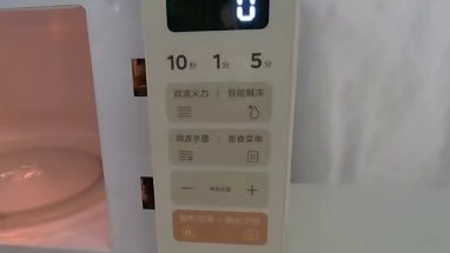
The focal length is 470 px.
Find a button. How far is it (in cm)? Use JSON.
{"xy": [192, 187], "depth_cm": 28.1}
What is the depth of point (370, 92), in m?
0.57
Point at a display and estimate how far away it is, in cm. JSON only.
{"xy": [219, 5], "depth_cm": 23.5}
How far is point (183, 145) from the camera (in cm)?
27.1
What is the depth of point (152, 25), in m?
0.25
